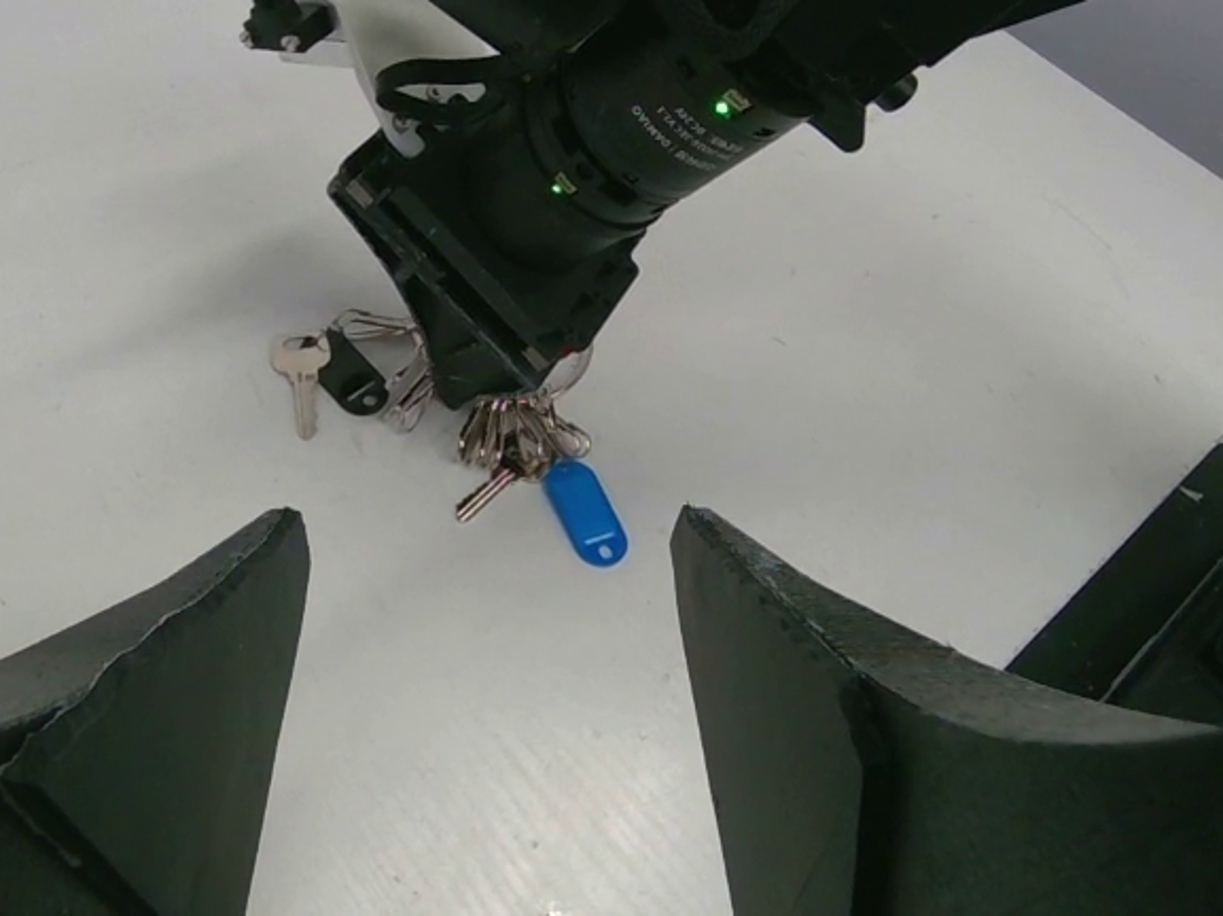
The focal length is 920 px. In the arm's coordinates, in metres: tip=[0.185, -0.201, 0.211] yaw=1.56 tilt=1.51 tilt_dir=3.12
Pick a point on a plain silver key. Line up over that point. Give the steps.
Plain silver key: at (304, 353)
Spot straight below the gripper: (415, 809)
Error right in the image ~ -0.060 m
Error up in the image ~ 0.181 m
Image right, in the arm's axes = (cos(yaw), sin(yaw)) = (cos(1.56), sin(1.56)) = (0.011, 1.000)
Image up, in the arm's axes = (-sin(yaw), cos(yaw)) = (-1.000, 0.011)
Move = error right * image right + error up * image up = -0.060 * (0.011, 1.000) + 0.181 * (-1.000, 0.011) = (-0.182, -0.058) m
Target = tip + move = (0.185, -0.201) + (-0.182, -0.058) = (0.003, -0.259) m
Distance to move = sqrt((-0.182)**2 + (-0.058)**2) = 0.191 m
Already lined up (within 0.02 m)? 0.191 >= 0.02, so no
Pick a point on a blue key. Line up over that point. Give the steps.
Blue key: at (571, 482)
Spot straight below the gripper: (415, 809)
Error right in the image ~ 0.055 m
Error up in the image ~ 0.127 m
Image right, in the arm's axes = (cos(yaw), sin(yaw)) = (cos(1.56), sin(1.56)) = (0.011, 1.000)
Image up, in the arm's axes = (-sin(yaw), cos(yaw)) = (-1.000, 0.011)
Move = error right * image right + error up * image up = 0.055 * (0.011, 1.000) + 0.127 * (-1.000, 0.011) = (-0.126, 0.056) m
Target = tip + move = (0.185, -0.201) + (-0.126, 0.056) = (0.059, -0.145) m
Distance to move = sqrt((-0.126)**2 + 0.056**2) = 0.138 m
Already lined up (within 0.02 m)? 0.138 >= 0.02, so no
